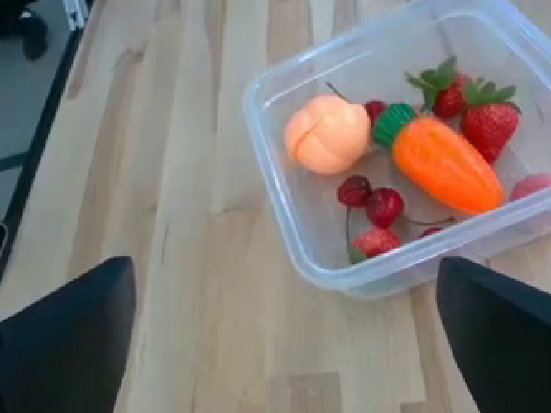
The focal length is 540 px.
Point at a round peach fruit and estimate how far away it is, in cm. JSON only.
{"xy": [326, 136], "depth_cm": 33.6}
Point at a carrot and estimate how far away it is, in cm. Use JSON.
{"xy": [445, 164], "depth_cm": 30.0}
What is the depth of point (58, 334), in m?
0.07
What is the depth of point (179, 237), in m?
0.39
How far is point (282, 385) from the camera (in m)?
0.30
